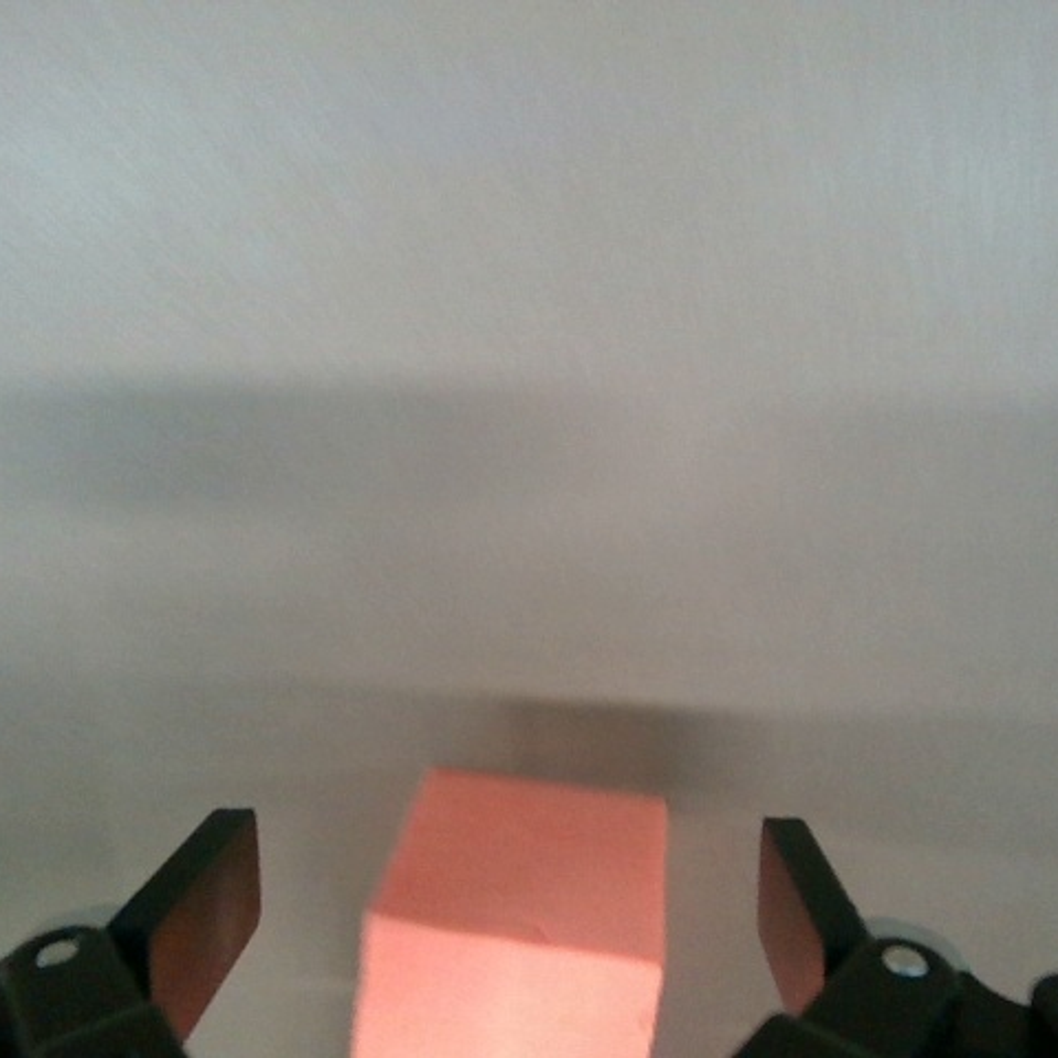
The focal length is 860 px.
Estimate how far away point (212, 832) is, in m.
0.138
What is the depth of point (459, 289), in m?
0.190
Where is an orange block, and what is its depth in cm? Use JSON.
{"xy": [514, 924], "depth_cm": 17.4}
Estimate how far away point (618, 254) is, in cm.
18.4
